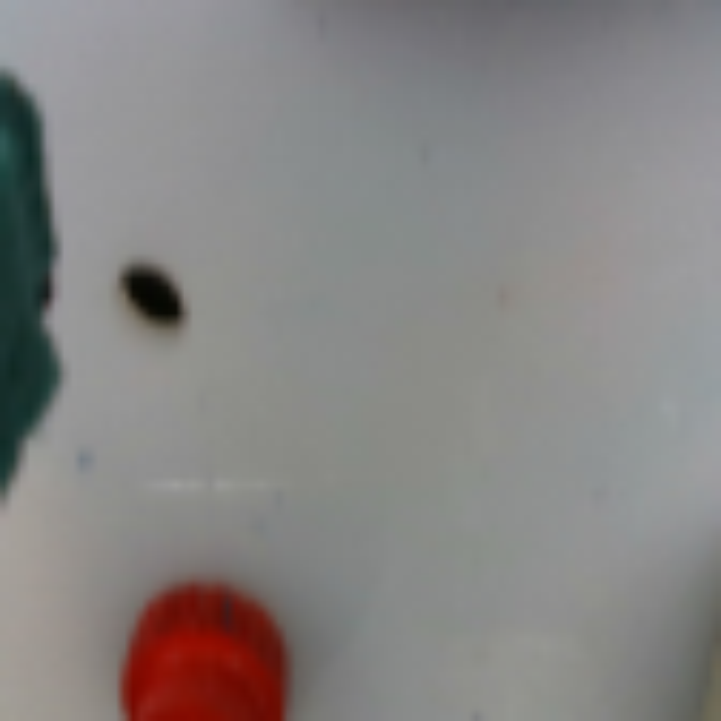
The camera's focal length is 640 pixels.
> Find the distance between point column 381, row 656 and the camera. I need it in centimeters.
About 36.5 cm
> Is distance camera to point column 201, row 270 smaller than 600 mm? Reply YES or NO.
YES
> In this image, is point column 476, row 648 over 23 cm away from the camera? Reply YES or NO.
YES
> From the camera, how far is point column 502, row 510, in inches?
About 13.0 in
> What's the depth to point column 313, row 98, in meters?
About 0.272 m
